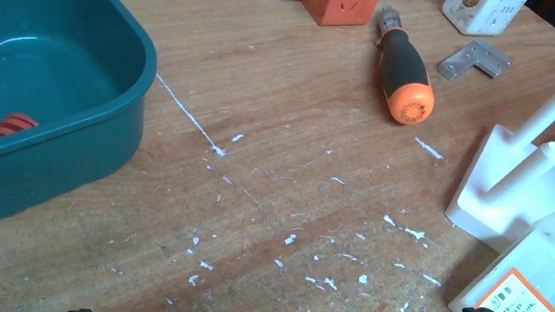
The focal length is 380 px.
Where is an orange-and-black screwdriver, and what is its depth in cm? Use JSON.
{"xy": [407, 87], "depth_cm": 28.7}
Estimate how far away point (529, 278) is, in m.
0.218
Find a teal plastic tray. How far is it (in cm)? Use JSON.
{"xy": [53, 51], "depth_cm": 26.7}
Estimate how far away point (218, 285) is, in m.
0.203
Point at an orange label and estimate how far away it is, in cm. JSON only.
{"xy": [514, 299], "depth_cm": 21.2}
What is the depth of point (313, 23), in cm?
37.8
